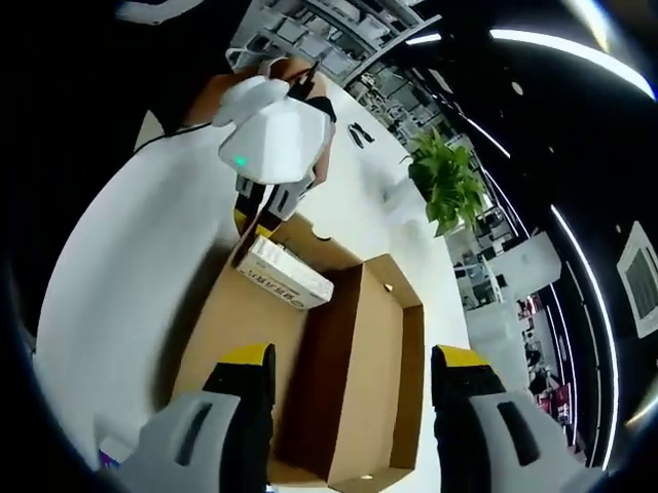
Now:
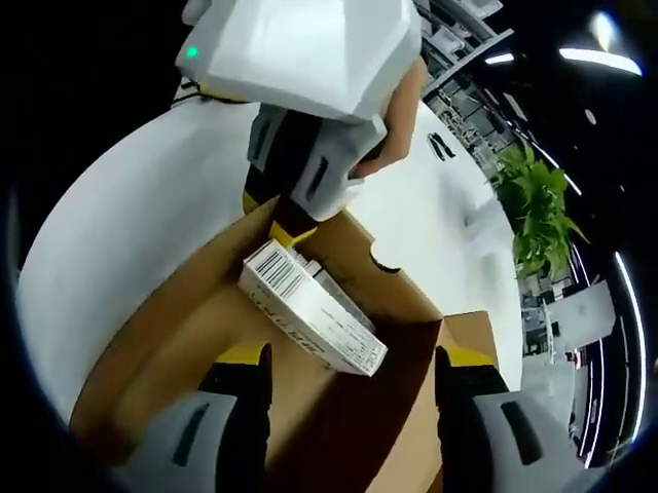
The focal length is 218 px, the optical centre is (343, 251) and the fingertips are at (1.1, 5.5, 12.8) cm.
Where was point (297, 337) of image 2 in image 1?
[281, 291]
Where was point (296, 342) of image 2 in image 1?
[279, 296]
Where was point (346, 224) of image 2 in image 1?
[297, 218]
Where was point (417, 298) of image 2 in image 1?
[345, 253]
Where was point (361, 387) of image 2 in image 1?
[325, 314]
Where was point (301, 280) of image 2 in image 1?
[280, 253]
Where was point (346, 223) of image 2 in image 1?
[297, 217]
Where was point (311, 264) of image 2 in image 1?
[278, 245]
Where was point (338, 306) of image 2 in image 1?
[301, 263]
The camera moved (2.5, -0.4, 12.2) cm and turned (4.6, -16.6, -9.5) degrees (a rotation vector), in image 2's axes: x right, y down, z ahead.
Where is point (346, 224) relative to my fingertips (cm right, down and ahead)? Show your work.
Same point in image 1: (297, 218)
Lens distortion: too large to triangulate
Depth by eye ~ 15.3 cm
Right of the camera = (x - centre x) * depth / focal length = (346 - 343) * 15.3 / 218 = 0.2 cm
Down from the camera = (y - centre y) * depth / focal length = (224 - 251) * 15.3 / 218 = -1.9 cm
Offset = (right, down, depth) - fingertips = (0.2, -1.9, 15.3) - (1.1, 5.5, 12.8) = (-0.9, -7.4, 2.5) cm
Would the fingertips close on that exact spot? no
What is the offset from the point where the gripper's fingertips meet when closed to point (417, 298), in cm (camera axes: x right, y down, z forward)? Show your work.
Same point in image 1: (345, 253)
Lens distortion: too large to triangulate
Depth by eye ~ 16.3 cm
Right of the camera ~ 5.9 cm
Down from the camera ~ 3.7 cm
Offset = (right, down, depth) - fingertips = (5.9, 3.7, 16.3) - (1.1, 5.5, 12.8) = (4.8, -1.8, 3.5) cm
Would the fingertips close on that exact spot? no
